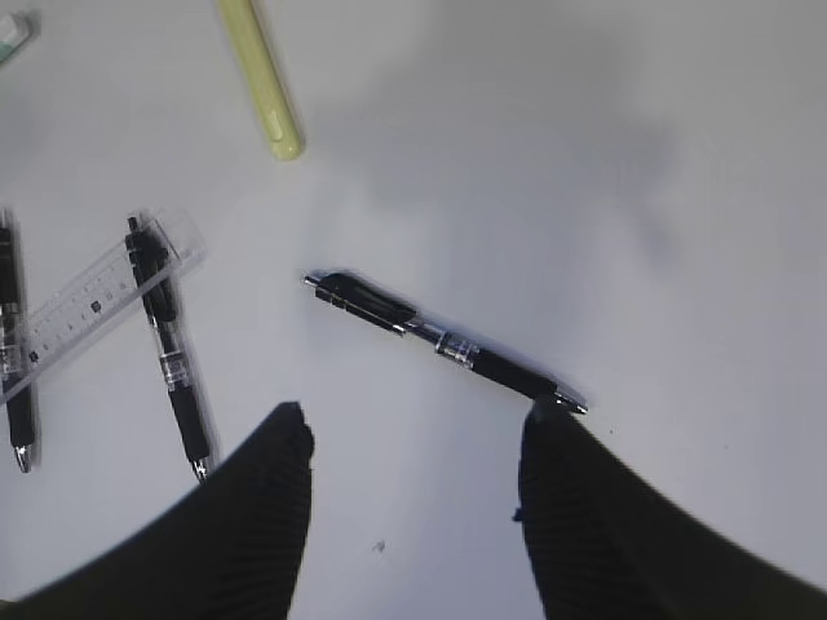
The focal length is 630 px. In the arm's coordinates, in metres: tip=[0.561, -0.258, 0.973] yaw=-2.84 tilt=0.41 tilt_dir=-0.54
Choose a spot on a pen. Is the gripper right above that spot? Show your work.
Pen: at (340, 289)
Going straight down, the gripper lands at: (510, 294)
Offset right in the image ≈ -0.082 m
Offset up in the image ≈ 0.000 m
Image right, in the arm's axes = (cos(yaw), sin(yaw)) = (cos(-2.84), sin(-2.84)) = (-0.955, -0.297)
Image up, in the arm's axes = (-sin(yaw), cos(yaw)) = (0.297, -0.955)
Move = offset right · image right + offset up · image up = -0.082 · (-0.955, -0.297) + 0.000 · (0.297, -0.955) = (0.078, 0.024) m
New position = tip + move = (0.561, -0.258) + (0.078, 0.024) = (0.639, -0.234) m
Length of the move = √(0.078² + 0.024²) = 0.082 m
Lined up (within 0.02 m)? 0.082 ≥ 0.02, so no
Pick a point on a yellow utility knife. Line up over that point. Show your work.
Yellow utility knife: at (282, 132)
Going straight down, the gripper lands at: (510, 294)
Offset right in the image ≈ -0.114 m
Offset up in the image ≈ 0.077 m
Image right, in the arm's axes = (cos(yaw), sin(yaw)) = (cos(-2.84), sin(-2.84)) = (-0.955, -0.297)
Image up, in the arm's axes = (-sin(yaw), cos(yaw)) = (0.297, -0.955)
Move = offset right · image right + offset up · image up = -0.114 · (-0.955, -0.297) + 0.077 · (0.297, -0.955) = (0.132, -0.040) m
New position = tip + move = (0.561, -0.258) + (0.132, -0.040) = (0.693, -0.298) m
Length of the move = √(0.132² + (-0.040)²) = 0.138 m
Lined up before the move (within 0.02 m)? 0.138 ≥ 0.02, so no
